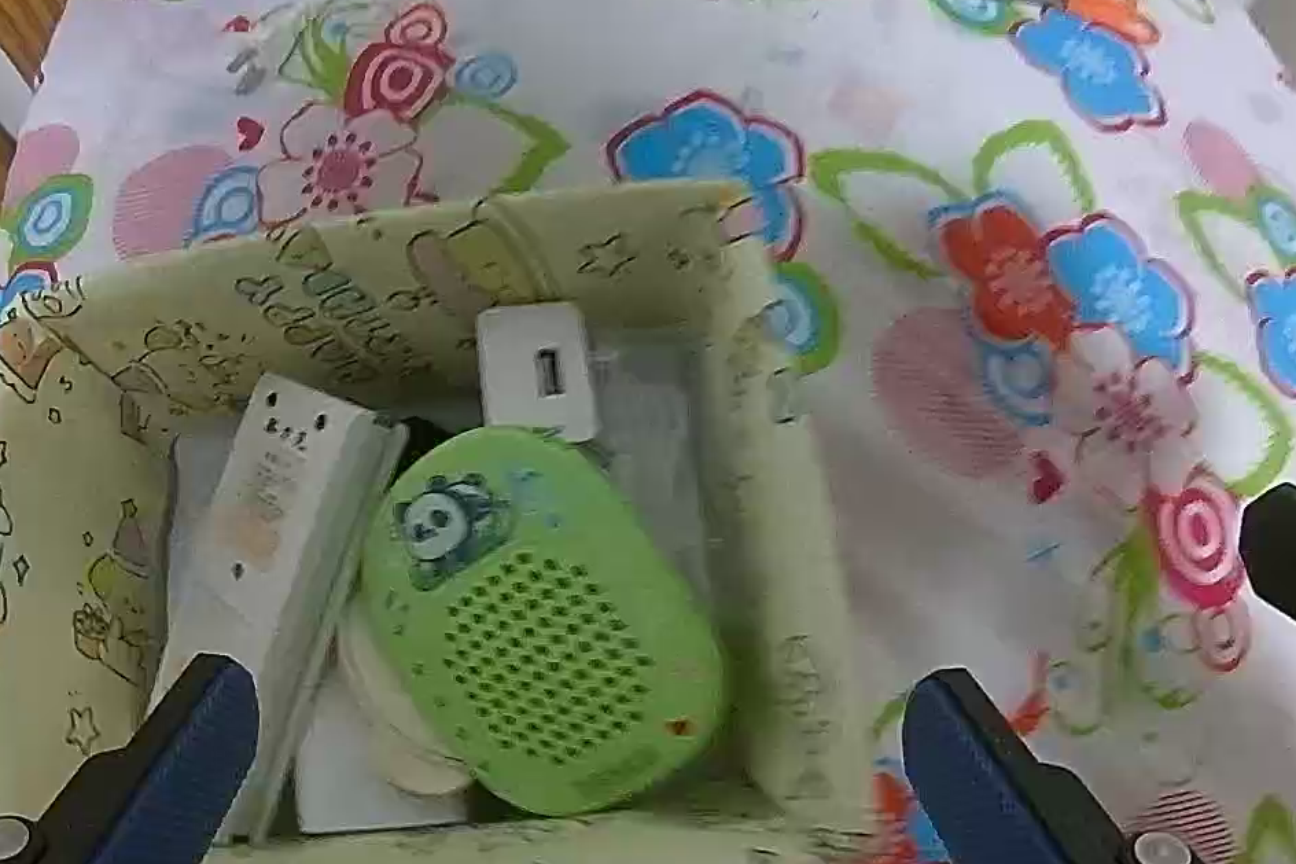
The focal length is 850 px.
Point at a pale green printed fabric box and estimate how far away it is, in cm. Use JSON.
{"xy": [103, 367], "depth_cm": 22.1}
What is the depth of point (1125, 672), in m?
0.235
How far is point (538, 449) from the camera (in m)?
0.184
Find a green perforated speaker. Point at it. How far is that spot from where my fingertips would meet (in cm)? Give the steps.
Where the fingertips would meet: at (572, 650), depth ≈ 13.1 cm
Green perforated speaker: at (562, 658), depth ≈ 18.5 cm
Forward = object depth - fingertip depth = 18.5 - 13.1 = 5.4 cm
Right of the fingertips ≈ -0.2 cm
Down from the fingertips ≈ 1.6 cm
Distance = sqrt(forward^2 + right^2 + down^2) = sqrt(5.4^2 + (-0.2)^2 + 1.6^2) = 5.6 cm
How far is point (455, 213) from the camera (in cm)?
19.0
